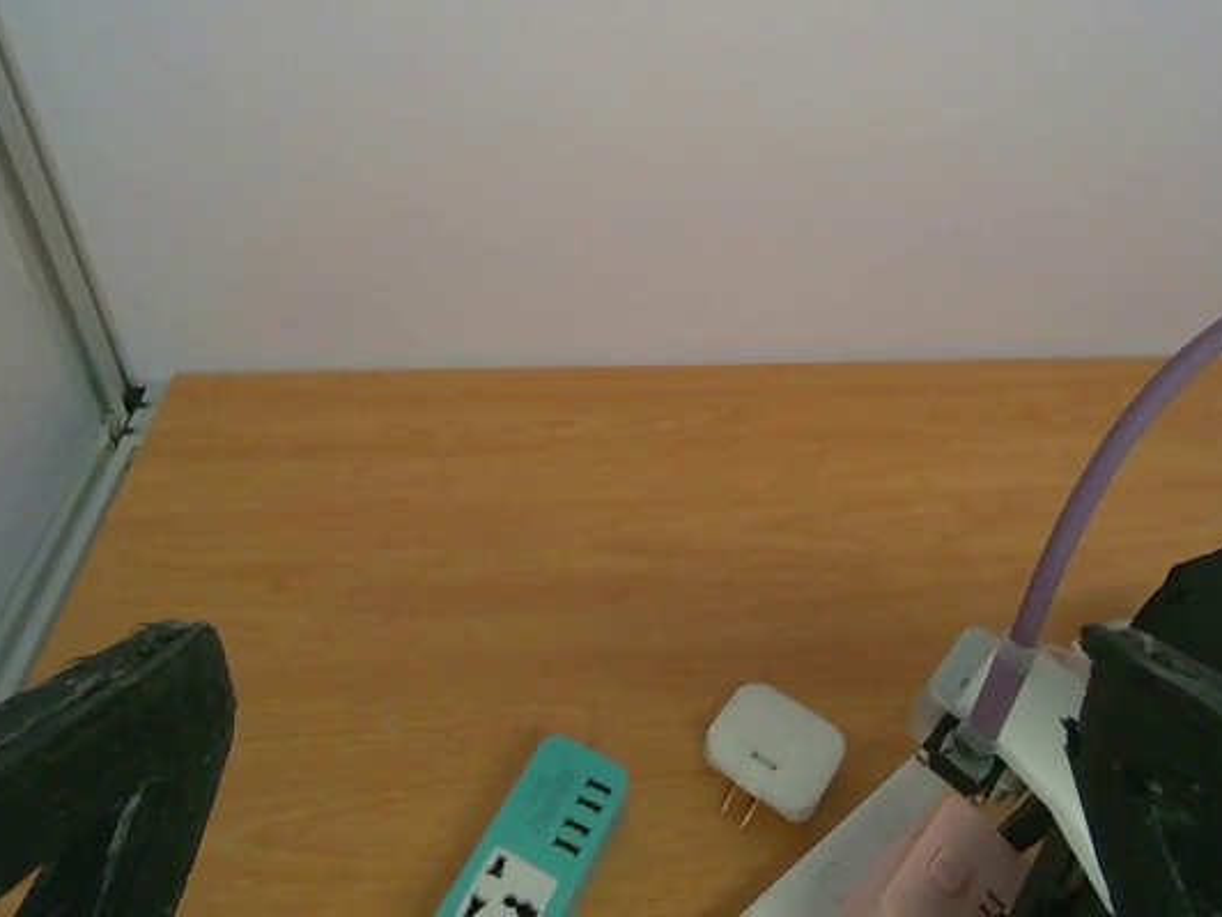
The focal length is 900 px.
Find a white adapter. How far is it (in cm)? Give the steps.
Pixel: (777, 754)
Edges: (711, 729), (821, 795)
Size in the image = √((821 - 711)² + (795 - 729)²) = 128 px
Actual size ≈ 6.3 cm
Depth = focal length × actual size / size in the image = 900 × 6.3 / 128 = 44.3 cm
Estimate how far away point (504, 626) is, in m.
0.54
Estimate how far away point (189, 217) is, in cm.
62.3
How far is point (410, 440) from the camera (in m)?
0.66
